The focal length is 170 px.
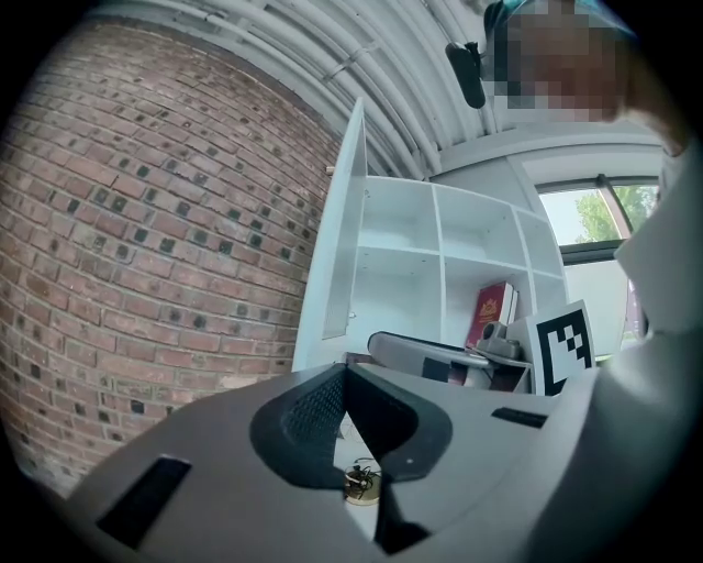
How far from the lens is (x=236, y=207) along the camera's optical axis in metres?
0.47

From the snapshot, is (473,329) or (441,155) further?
(441,155)

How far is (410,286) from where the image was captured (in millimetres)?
693

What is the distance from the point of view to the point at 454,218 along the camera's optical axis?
0.71 m

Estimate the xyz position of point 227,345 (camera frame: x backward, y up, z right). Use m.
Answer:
(-0.418, -0.202, -0.370)

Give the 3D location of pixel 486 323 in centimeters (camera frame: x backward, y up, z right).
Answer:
(-52.9, -17.3, 53.6)

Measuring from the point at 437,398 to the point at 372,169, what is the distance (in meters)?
1.50

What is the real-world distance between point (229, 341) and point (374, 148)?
1.42 meters

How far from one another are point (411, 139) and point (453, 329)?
1.59m

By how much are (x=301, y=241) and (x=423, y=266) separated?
0.49 meters

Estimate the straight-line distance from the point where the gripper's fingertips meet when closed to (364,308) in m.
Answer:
0.58

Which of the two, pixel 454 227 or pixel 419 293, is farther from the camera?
pixel 454 227

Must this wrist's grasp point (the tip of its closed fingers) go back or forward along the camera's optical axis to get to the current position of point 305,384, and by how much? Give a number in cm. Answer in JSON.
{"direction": "back", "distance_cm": 3.3}

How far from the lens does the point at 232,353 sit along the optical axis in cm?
42.3

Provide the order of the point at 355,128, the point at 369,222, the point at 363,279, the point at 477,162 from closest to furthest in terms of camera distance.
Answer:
the point at 355,128 < the point at 363,279 < the point at 369,222 < the point at 477,162

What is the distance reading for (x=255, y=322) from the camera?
492 mm

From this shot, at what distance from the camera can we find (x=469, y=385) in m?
0.10

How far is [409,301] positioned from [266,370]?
0.61 meters

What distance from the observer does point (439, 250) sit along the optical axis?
494mm

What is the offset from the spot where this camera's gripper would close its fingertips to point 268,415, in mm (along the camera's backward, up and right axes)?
(60, 1, -39)

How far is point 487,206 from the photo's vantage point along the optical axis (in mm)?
584

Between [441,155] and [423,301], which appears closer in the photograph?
[423,301]

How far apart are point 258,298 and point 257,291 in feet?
0.07

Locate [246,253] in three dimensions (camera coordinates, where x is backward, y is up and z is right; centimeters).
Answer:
(-48.9, 8.6, -33.7)

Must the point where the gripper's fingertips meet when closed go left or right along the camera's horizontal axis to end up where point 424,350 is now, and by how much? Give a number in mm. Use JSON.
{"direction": "right", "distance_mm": 52}

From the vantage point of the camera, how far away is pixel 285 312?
0.58 meters

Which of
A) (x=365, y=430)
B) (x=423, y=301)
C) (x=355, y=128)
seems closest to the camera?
(x=365, y=430)
